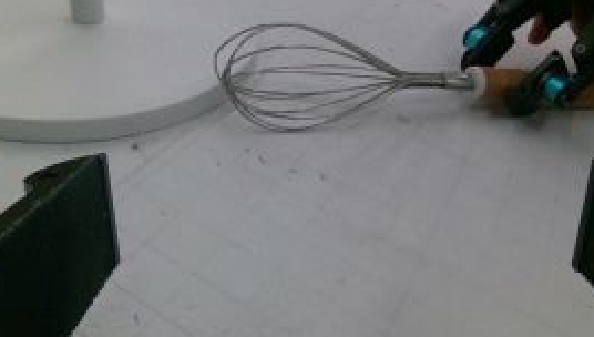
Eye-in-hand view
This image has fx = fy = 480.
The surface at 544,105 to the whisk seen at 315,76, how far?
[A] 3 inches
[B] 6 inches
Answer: B
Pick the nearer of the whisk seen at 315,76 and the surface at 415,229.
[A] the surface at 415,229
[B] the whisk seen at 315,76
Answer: A
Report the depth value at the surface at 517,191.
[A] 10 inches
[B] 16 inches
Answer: A
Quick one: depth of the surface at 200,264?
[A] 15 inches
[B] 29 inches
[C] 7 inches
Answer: C
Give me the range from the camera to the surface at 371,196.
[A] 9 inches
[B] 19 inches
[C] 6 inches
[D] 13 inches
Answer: A
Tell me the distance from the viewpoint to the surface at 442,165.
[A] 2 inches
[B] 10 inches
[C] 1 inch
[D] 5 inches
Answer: B
